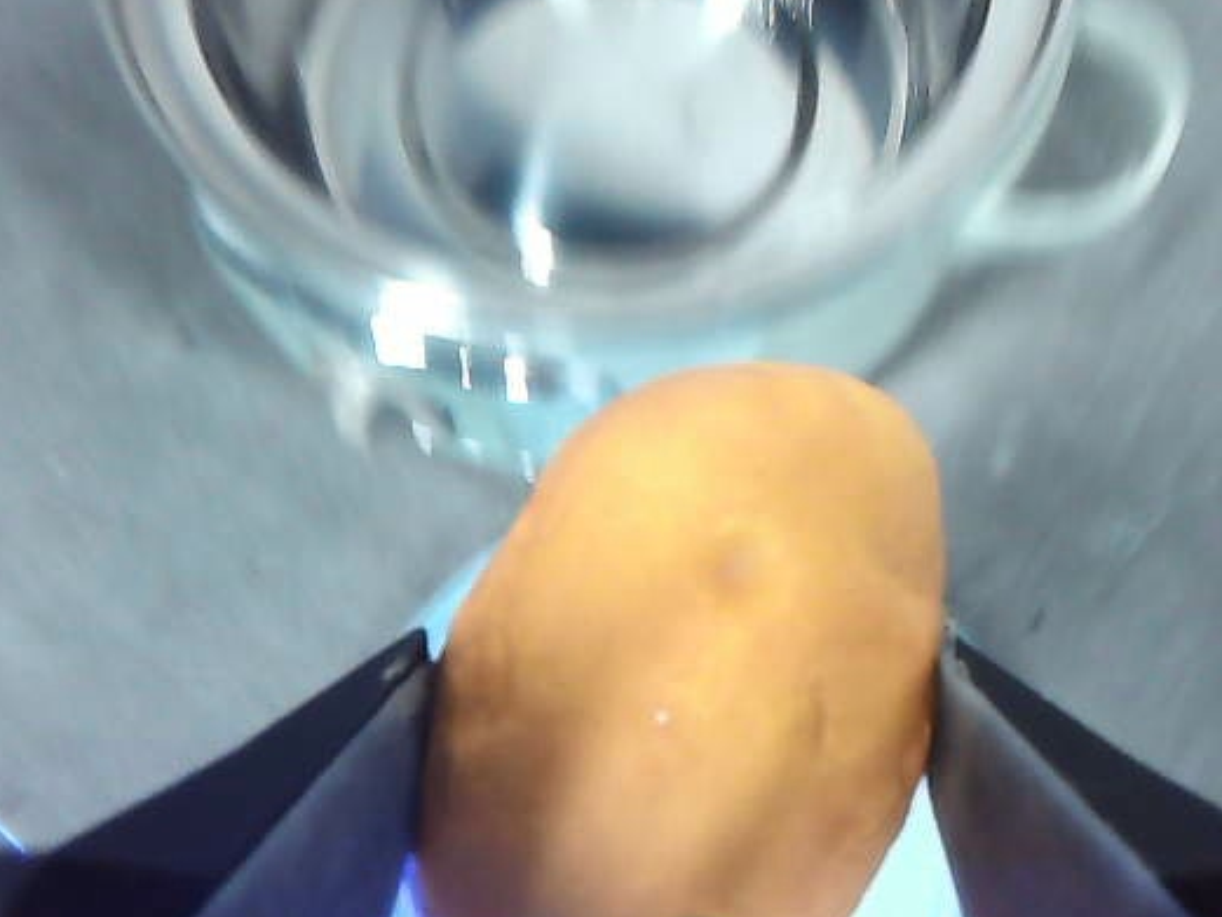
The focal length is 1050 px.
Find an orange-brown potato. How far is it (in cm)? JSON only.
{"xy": [683, 732], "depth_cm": 9.8}
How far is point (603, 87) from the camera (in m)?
0.36
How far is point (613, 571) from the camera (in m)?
0.11
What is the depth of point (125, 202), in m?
0.37
